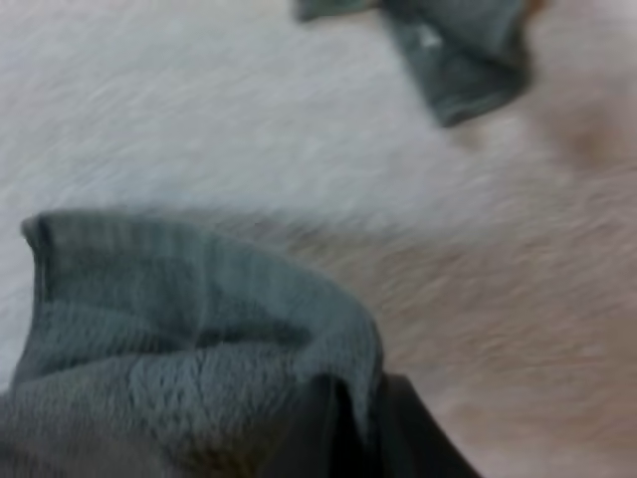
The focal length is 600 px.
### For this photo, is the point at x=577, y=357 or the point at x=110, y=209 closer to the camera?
The point at x=577, y=357.

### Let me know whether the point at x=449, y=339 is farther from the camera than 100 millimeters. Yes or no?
Yes.

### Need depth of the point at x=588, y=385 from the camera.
249 millimeters.

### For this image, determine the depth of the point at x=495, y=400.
253 millimeters.

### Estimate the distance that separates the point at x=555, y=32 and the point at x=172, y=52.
180 millimeters.

